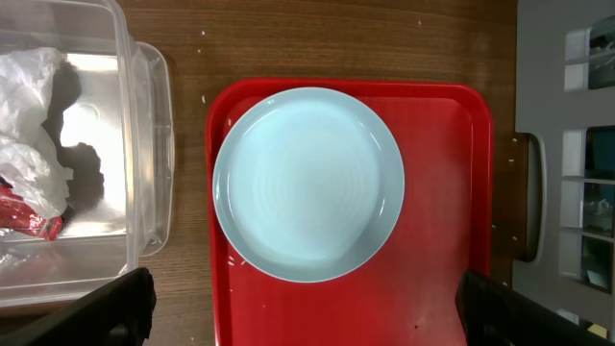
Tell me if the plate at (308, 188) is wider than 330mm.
no
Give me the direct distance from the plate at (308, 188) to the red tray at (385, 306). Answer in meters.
0.159m
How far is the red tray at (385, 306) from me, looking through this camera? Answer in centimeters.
34.3cm
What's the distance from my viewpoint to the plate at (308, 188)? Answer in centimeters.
31.4cm
